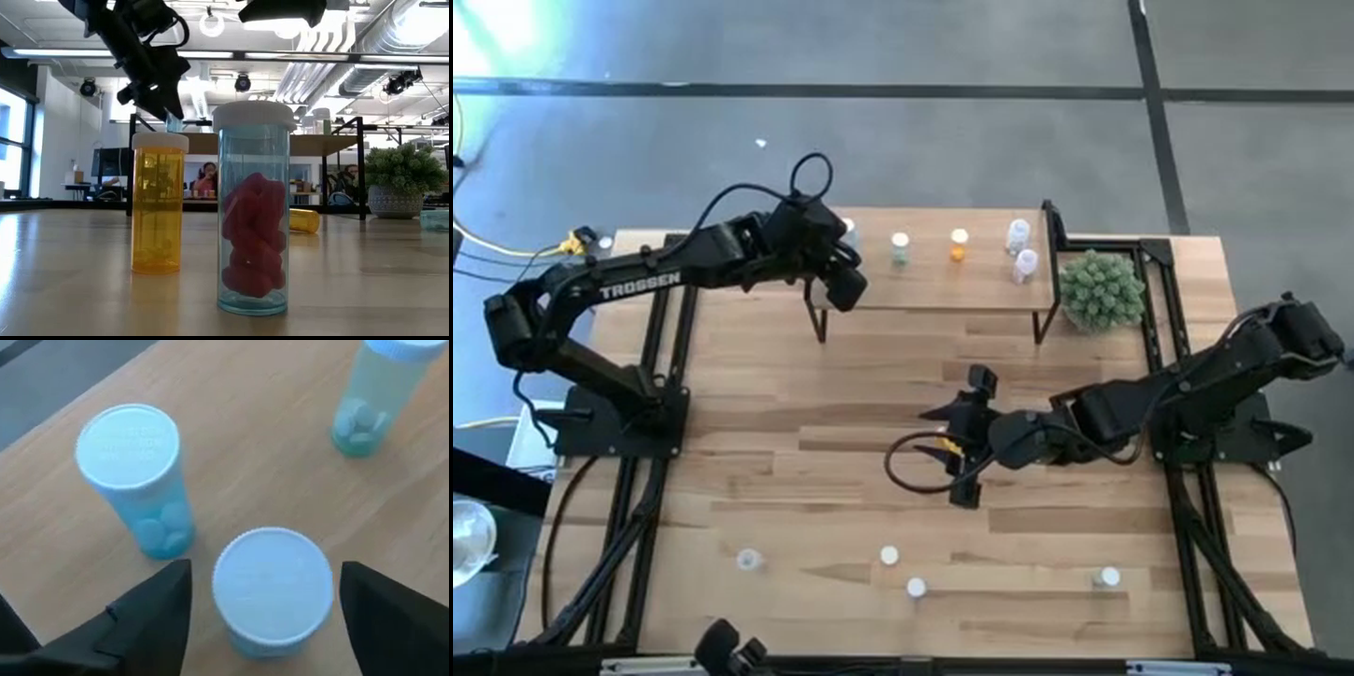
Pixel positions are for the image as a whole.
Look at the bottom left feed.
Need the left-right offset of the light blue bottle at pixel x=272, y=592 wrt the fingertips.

Left 0.3 centimetres

